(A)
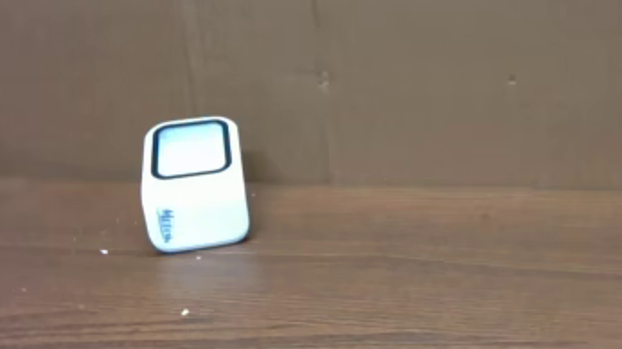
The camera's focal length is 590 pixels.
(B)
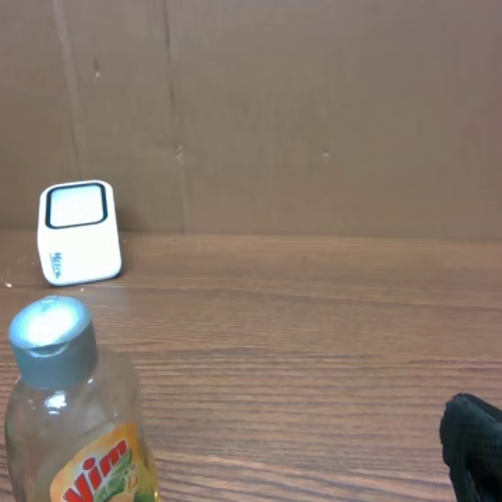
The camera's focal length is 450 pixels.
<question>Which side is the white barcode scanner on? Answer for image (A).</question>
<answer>left</answer>
